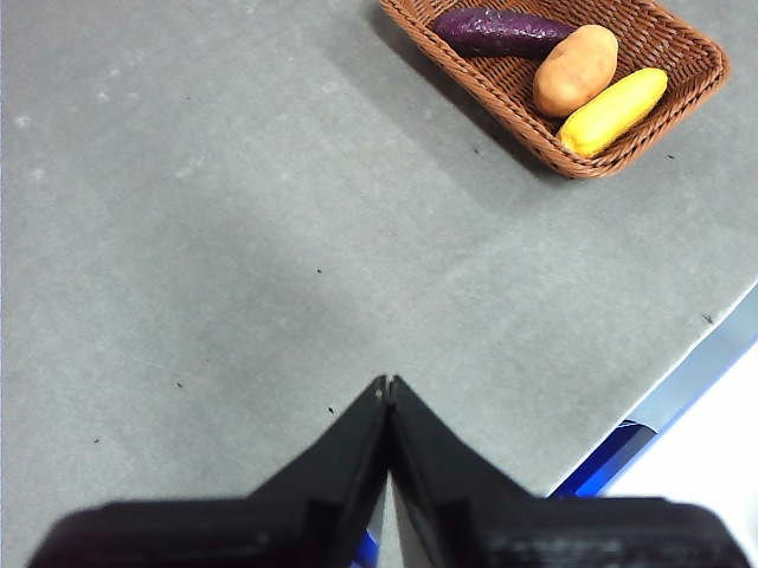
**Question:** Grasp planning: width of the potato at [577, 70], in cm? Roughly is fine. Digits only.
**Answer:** 6

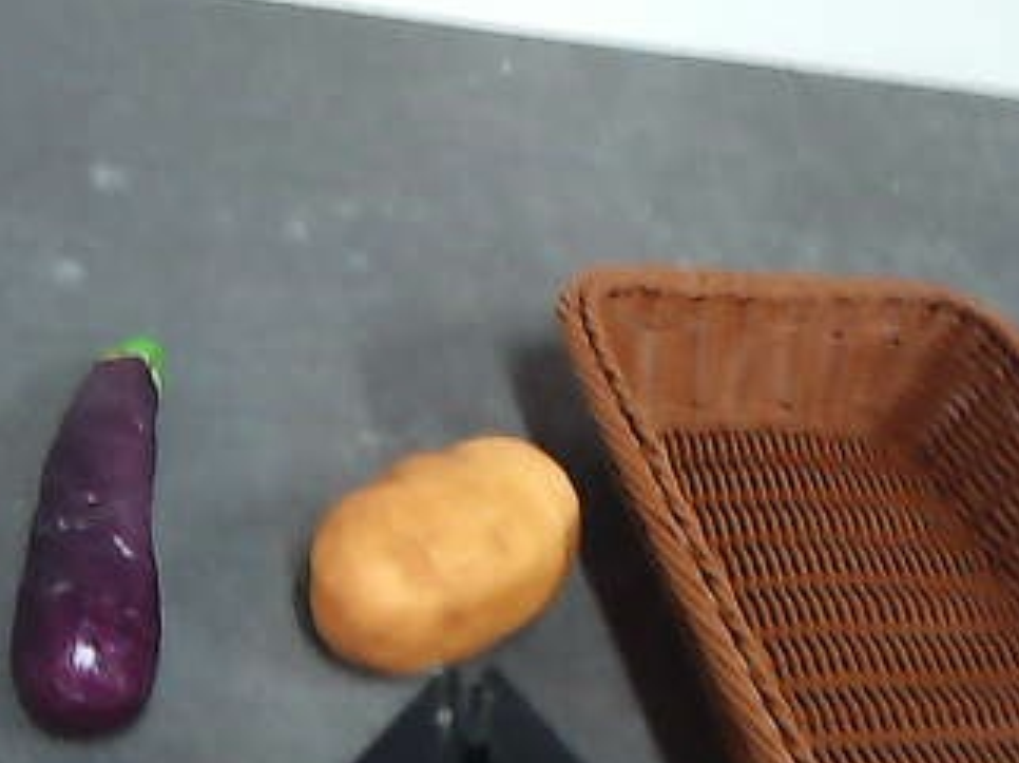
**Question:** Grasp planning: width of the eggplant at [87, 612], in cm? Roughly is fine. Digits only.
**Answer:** 3

